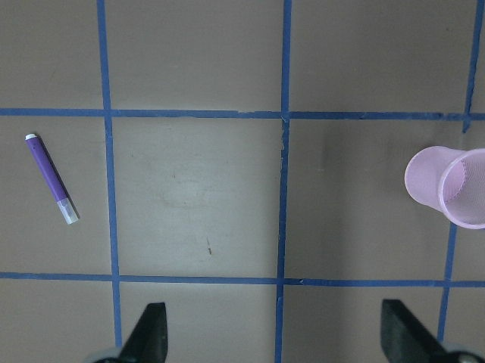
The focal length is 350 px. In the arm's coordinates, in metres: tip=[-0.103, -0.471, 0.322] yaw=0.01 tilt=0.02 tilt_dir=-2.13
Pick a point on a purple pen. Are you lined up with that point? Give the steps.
Purple pen: at (34, 144)
Going straight down, the gripper lands at: (257, 193)
Offset right in the picture ~ -0.300 m
Offset up in the picture ~ 0.074 m
Picture right, in the arm's axes = (cos(yaw), sin(yaw)) = (cos(0.01), sin(0.01)) = (1.000, 0.010)
Picture up, in the arm's axes = (-sin(yaw), cos(yaw)) = (-0.010, 1.000)
Move = offset right * picture right + offset up * picture up = -0.300 * (1.000, 0.010) + 0.074 * (-0.010, 1.000) = (-0.301, 0.071) m
Target = tip + move = (-0.103, -0.471) + (-0.301, 0.071) = (-0.404, -0.400) m
Length of the move = sqrt((-0.301)**2 + 0.071**2) = 0.309 m
Lined up (within 0.02 m)? 0.309 >= 0.02, so no
